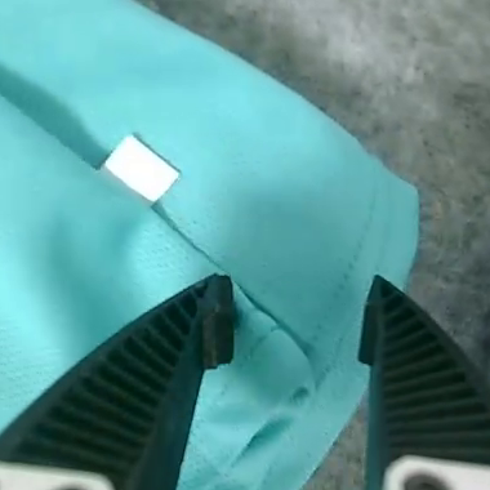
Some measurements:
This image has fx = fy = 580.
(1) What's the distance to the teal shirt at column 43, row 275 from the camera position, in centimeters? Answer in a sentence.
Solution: The z-distance from the camera to the teal shirt at column 43, row 275 is 12.0 centimeters.
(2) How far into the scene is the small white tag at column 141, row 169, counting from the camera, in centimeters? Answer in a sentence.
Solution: The small white tag at column 141, row 169 has a depth from the camera of 12.4 centimeters.
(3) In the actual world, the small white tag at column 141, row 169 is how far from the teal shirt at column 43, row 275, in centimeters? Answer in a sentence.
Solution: The straight-line distance between the small white tag at column 141, row 169 and the teal shirt at column 43, row 275 is 2.9 centimeters.
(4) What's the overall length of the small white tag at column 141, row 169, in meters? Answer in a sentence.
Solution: Physically, the small white tag at column 141, row 169 is about 0.014 meters in length.
